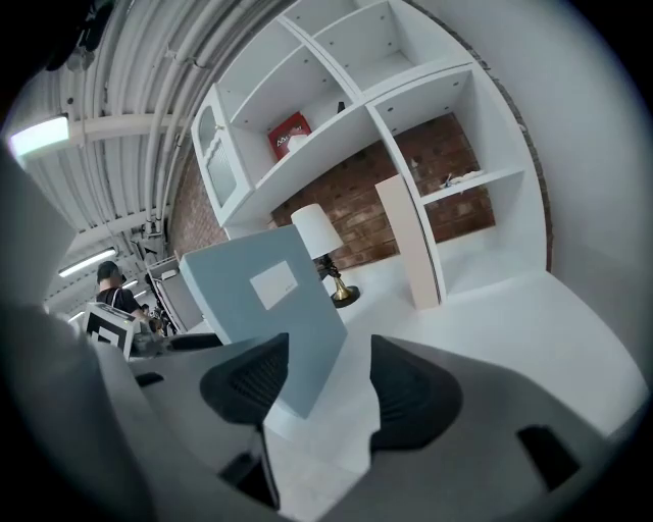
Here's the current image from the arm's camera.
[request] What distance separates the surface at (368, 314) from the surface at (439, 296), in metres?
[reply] 0.20 metres.
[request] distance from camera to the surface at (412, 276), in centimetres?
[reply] 33 centimetres.
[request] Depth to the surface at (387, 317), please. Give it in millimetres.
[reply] 390 millimetres.
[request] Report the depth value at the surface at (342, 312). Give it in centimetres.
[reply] 52 centimetres.
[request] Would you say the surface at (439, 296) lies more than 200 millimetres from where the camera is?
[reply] Yes.
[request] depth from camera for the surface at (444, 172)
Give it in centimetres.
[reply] 45 centimetres.
